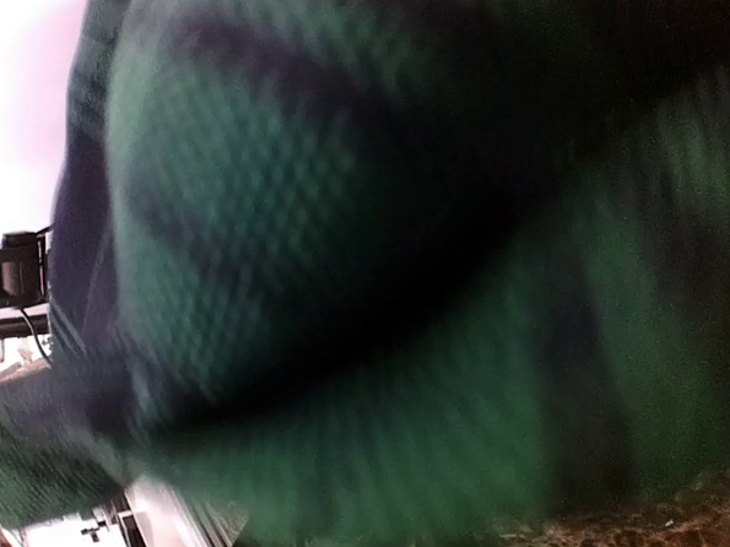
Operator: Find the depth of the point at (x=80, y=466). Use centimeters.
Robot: approximately 8.0 centimeters
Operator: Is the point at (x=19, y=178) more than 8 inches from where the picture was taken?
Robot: yes
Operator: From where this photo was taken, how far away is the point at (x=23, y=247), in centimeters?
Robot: approximately 36.8 centimeters
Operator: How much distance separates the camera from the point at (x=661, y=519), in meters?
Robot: approximately 0.052 meters
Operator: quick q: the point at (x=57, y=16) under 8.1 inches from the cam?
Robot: no
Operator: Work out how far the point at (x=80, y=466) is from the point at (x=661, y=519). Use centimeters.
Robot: approximately 12.6 centimeters
